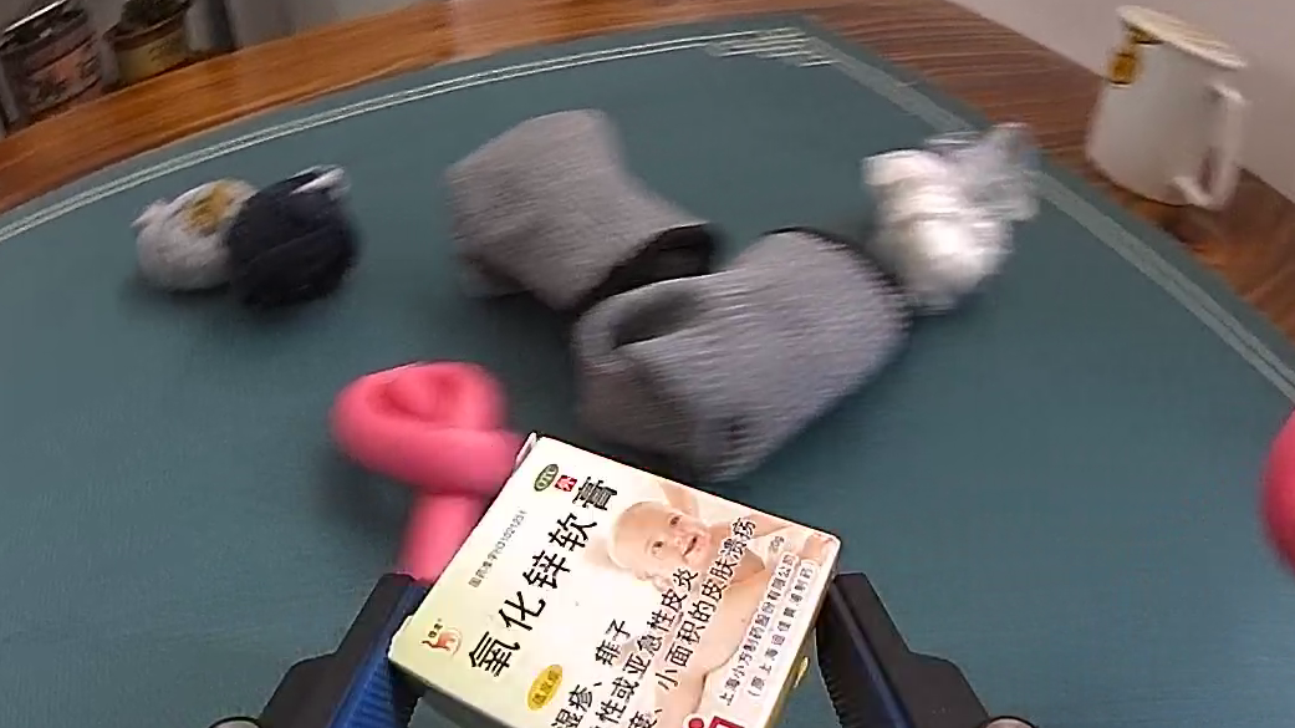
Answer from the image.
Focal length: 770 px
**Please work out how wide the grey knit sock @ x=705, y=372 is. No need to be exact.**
0.05 meters.

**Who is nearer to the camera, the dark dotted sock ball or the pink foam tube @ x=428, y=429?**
The pink foam tube.

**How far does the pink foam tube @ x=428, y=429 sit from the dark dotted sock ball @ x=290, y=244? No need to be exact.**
0.11 meters.

